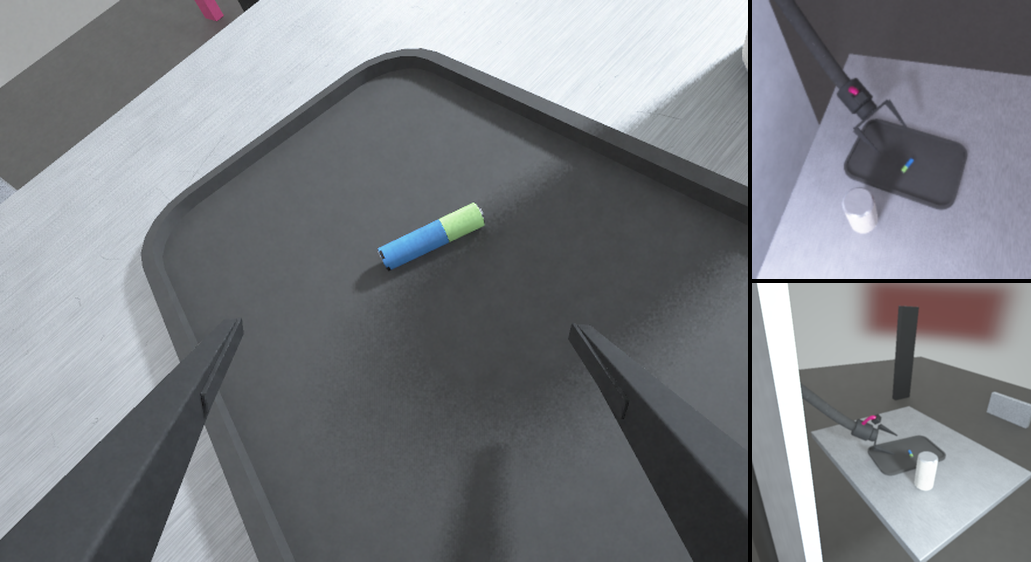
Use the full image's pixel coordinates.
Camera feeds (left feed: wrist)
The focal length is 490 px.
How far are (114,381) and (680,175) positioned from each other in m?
0.25

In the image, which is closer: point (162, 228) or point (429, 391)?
point (429, 391)

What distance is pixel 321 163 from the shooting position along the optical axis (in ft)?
0.88

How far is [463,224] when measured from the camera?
0.20 metres

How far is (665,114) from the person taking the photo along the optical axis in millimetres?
208

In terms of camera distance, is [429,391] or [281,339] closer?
[429,391]

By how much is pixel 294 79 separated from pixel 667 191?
25.0 cm

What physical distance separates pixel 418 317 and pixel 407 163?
90 millimetres

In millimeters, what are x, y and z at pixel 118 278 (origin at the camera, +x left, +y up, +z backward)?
(144, 2, -278)

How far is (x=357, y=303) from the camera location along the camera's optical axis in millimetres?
205

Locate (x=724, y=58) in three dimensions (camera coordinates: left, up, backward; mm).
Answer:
(-153, 96, -215)

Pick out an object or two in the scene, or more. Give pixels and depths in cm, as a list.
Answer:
- tray (458, 333): 18.0 cm
- battery (432, 237): 19.9 cm

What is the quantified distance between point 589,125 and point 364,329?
126mm

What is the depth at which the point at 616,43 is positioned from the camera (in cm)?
24.5

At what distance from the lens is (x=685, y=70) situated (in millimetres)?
219

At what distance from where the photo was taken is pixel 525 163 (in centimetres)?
21.6

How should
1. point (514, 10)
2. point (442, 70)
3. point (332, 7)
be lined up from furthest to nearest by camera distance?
1. point (332, 7)
2. point (514, 10)
3. point (442, 70)

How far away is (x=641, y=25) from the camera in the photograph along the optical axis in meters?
0.25
